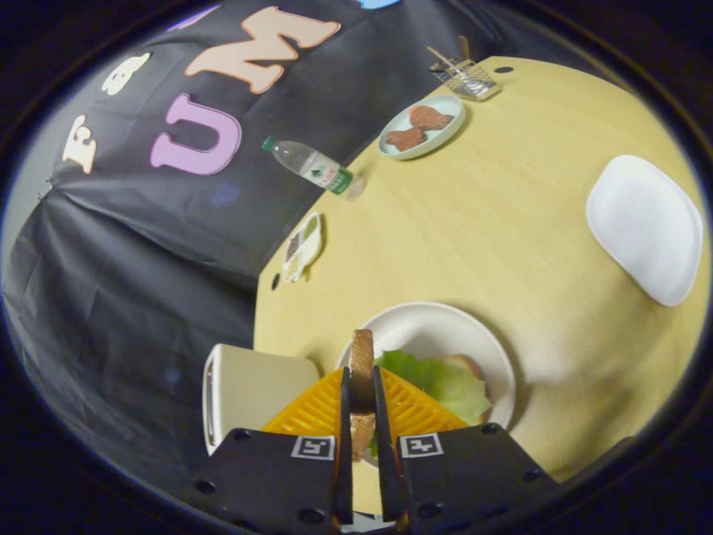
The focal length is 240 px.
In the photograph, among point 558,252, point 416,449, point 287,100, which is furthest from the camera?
point 287,100

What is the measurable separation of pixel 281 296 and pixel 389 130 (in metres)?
0.538

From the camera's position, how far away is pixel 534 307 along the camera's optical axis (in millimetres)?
165

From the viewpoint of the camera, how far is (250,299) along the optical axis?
0.918 m

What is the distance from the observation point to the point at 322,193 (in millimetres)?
795

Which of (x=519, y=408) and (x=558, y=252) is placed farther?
(x=558, y=252)

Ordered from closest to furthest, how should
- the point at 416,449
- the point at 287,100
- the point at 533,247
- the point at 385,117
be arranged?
the point at 416,449 < the point at 533,247 < the point at 287,100 < the point at 385,117

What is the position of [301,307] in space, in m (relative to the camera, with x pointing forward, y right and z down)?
(0.480, -0.113, 0.094)

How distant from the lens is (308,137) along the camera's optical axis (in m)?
0.634

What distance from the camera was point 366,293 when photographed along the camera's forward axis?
0.345m

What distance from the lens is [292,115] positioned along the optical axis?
1.853 ft

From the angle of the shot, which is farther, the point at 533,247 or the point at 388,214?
the point at 388,214

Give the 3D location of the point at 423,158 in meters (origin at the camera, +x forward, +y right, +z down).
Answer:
(0.394, 0.121, -0.230)

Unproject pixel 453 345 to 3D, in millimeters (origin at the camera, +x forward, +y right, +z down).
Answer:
(200, 89, 81)

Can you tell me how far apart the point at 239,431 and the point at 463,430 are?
79 millimetres

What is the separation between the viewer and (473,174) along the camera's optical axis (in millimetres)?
285

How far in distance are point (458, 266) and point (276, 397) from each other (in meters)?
0.272

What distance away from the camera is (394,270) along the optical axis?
0.323 metres

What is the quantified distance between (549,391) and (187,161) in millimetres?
1005

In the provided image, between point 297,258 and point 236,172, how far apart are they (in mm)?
437

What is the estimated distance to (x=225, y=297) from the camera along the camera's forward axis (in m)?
0.852

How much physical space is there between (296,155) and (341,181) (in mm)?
110

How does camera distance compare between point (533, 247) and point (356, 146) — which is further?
point (356, 146)
